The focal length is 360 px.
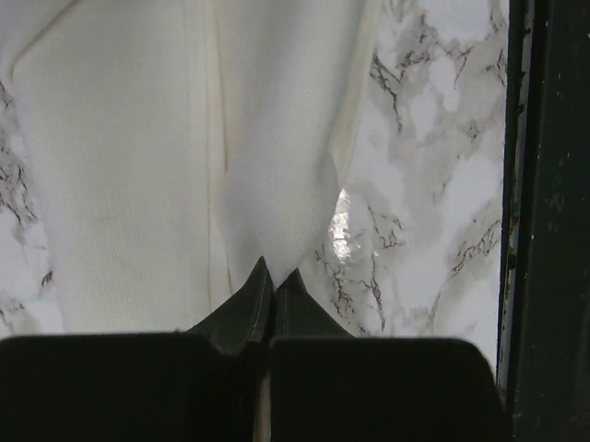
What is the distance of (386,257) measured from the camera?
0.20 m

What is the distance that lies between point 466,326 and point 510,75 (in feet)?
0.48

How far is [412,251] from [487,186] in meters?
0.06

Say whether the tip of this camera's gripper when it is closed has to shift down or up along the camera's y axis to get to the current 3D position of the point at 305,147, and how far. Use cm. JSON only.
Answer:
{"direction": "up", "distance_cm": 5.6}

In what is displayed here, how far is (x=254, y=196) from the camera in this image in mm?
173

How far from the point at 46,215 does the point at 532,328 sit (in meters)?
0.28

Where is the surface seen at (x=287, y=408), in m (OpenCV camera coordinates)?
(-0.001, 0.015, 0.030)

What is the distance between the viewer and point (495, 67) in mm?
184

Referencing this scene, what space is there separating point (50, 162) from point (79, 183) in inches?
0.57

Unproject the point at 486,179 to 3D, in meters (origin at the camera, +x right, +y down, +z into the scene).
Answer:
(0.105, -0.026, 0.199)

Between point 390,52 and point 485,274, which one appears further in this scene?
point 485,274

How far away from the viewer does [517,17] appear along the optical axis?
0.18m

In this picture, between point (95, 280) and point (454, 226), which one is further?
point (454, 226)

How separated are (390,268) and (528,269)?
0.302 ft

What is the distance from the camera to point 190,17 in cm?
15.2

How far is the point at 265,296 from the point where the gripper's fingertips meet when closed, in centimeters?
4.7

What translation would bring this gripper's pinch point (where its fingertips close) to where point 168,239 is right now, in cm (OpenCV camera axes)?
(-5.6, -1.2, 2.5)

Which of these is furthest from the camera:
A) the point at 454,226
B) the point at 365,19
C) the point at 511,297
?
the point at 511,297

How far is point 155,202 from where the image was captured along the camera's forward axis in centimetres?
16.9

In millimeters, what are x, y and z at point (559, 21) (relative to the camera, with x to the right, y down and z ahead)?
(135, -105, 184)

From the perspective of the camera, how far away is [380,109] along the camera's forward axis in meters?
0.18

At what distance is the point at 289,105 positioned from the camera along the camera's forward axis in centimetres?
16.7

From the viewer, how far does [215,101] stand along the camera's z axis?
0.536 feet

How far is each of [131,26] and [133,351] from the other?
0.523 feet

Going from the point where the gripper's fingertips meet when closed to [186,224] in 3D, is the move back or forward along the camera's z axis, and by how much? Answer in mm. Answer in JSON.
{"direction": "forward", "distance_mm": 24}

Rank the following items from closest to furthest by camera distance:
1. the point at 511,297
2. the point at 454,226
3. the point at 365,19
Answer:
1. the point at 365,19
2. the point at 454,226
3. the point at 511,297

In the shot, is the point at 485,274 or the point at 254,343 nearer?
the point at 254,343
